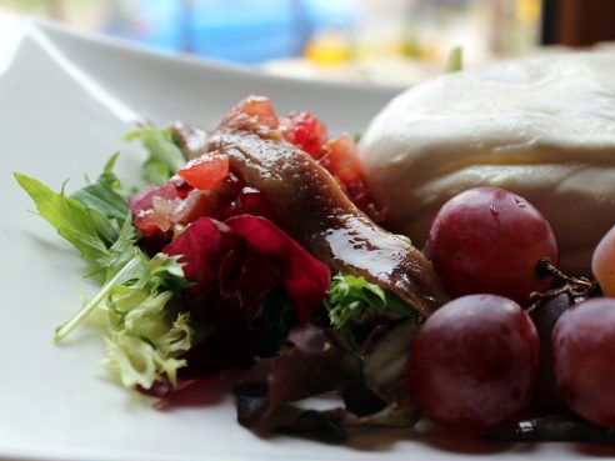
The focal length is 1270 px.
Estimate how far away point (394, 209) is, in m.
0.260
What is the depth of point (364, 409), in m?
0.207
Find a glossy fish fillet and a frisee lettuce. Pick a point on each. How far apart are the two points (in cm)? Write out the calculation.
Glossy fish fillet: pixel (324, 213), depth ≈ 23.4 cm
Frisee lettuce: pixel (120, 280), depth ≈ 22.6 cm
Gap across the image ≈ 3.8 cm
Depth gap = 23.4 - 22.6 = 0.8 cm
Total distance = √(gap across the image² + depth gap²) = √(3.8² + 0.8²) = 3.9 cm
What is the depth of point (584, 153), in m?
0.243
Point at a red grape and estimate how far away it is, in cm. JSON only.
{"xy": [474, 362], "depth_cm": 19.3}
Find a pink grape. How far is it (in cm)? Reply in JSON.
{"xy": [490, 245], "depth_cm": 21.5}
